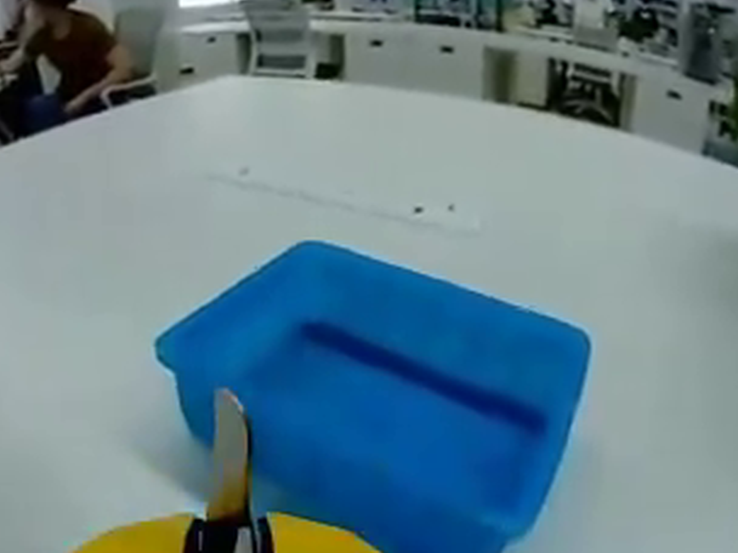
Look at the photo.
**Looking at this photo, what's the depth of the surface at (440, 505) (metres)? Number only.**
0.161

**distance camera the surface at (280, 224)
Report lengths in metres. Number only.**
0.429

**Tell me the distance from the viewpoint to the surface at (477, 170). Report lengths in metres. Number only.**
0.572

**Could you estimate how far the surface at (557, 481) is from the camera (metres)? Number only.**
0.221

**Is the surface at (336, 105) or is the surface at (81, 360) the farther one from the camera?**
surface at (336, 105)

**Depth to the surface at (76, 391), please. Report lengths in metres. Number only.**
0.241

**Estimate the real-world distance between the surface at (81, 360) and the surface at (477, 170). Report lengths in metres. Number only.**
0.457

